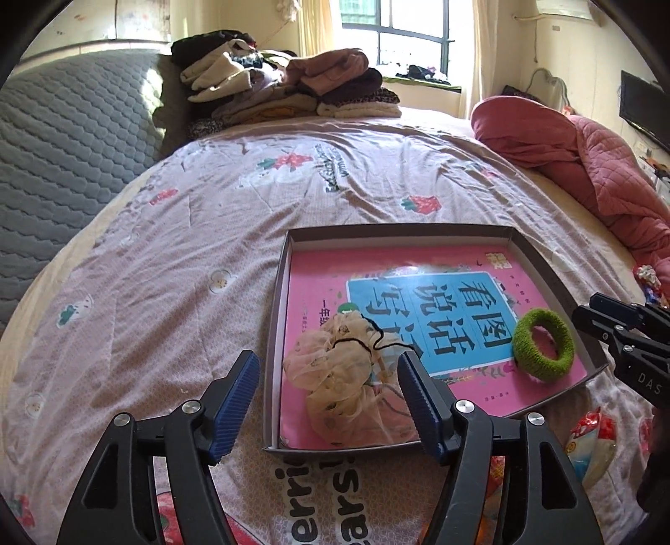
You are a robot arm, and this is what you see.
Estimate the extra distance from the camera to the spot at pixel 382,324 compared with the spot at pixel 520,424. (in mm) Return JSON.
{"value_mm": 156}
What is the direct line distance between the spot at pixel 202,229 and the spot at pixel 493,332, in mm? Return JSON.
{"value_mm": 378}
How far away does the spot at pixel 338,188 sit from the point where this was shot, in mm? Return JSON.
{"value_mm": 400}
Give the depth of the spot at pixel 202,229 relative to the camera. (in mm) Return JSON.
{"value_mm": 331}
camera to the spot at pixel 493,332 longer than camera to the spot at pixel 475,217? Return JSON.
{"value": false}
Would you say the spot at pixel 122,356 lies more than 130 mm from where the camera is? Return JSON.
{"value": true}
